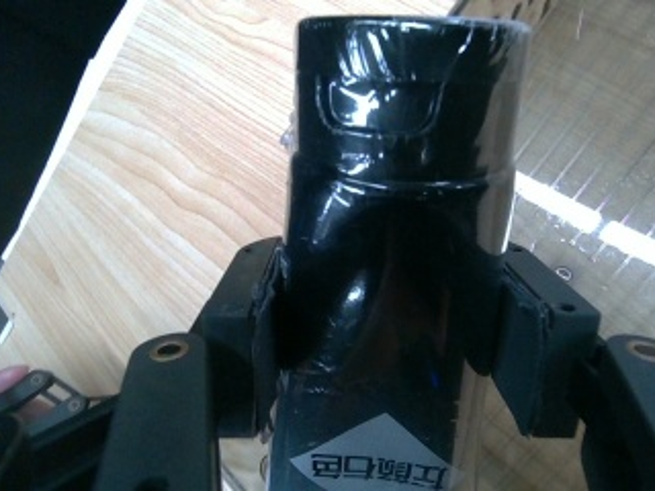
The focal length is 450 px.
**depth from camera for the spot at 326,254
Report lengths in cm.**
7.5

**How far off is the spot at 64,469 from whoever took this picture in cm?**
6.1

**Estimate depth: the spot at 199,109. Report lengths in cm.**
28.6

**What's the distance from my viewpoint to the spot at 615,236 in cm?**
18.0

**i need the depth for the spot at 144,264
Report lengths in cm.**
29.3

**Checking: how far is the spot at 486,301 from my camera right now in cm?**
8.0

